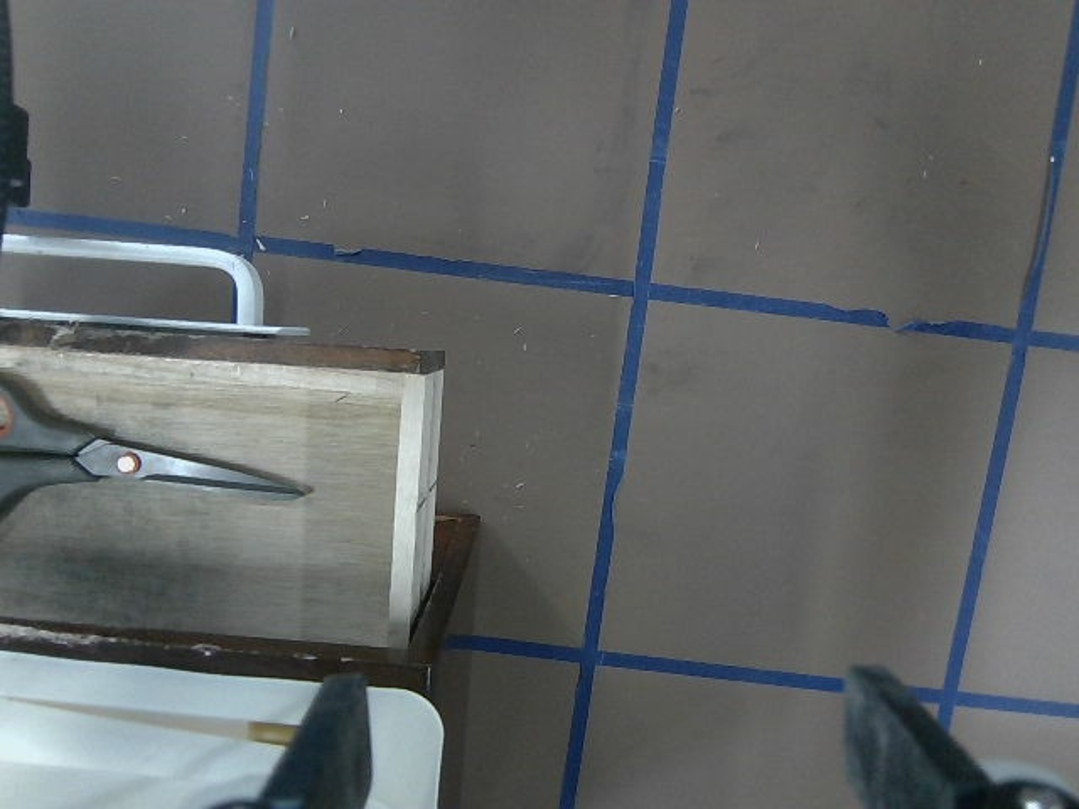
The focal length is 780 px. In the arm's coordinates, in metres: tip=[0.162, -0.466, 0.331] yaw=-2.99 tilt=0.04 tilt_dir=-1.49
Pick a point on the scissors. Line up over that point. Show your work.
Scissors: pixel (46, 450)
Going straight down, the gripper lands at: (565, 465)
Offset right in the picture ≈ -0.238 m
Offset up in the picture ≈ 0.032 m
Picture right, in the arm's axes = (cos(yaw), sin(yaw)) = (cos(-2.99), sin(-2.99)) = (-0.989, -0.151)
Picture up, in the arm's axes = (-sin(yaw), cos(yaw)) = (0.151, -0.989)
Move = offset right × picture right + offset up × picture up = -0.238 × (-0.989, -0.151) + 0.032 × (0.151, -0.989) = (0.240, 0.004) m
Goal = tip + move = (0.162, -0.466) + (0.240, 0.004) = (0.402, -0.462) m
Length of the move = √(0.240² + 0.004²) = 0.240 m
Lined up before moving (within 0.02 m)? 0.240 ≥ 0.02, so no
